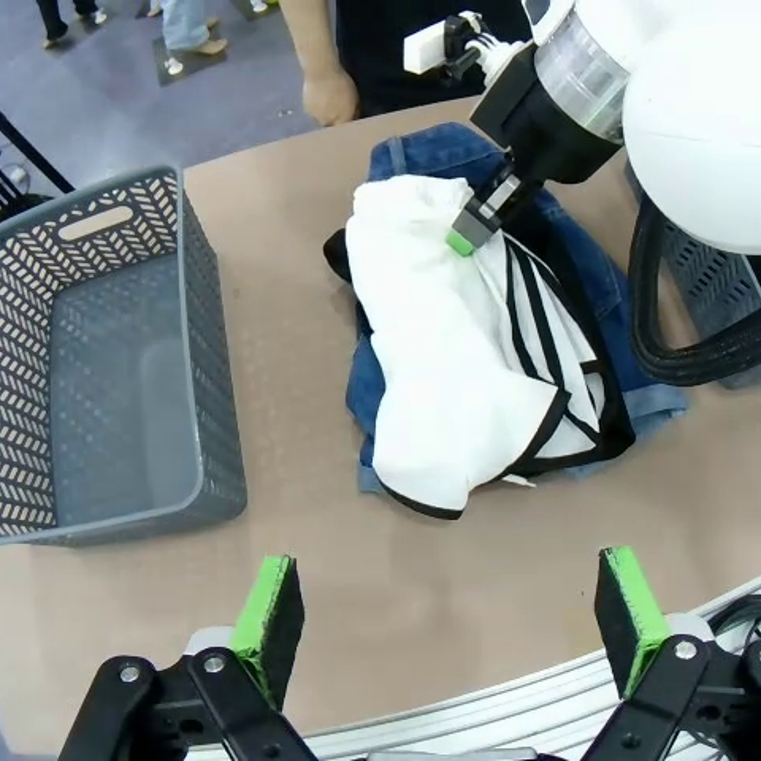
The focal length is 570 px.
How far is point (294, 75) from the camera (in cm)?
181.5
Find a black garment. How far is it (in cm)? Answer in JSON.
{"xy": [374, 27], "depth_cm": 64.4}
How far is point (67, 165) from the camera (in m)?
1.700
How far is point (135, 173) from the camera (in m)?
0.436
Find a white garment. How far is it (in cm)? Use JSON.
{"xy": [462, 411], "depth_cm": 40.0}
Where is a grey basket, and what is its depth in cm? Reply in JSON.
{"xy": [103, 439], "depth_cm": 48.2}
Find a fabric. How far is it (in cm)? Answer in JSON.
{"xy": [447, 149], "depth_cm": 52.3}
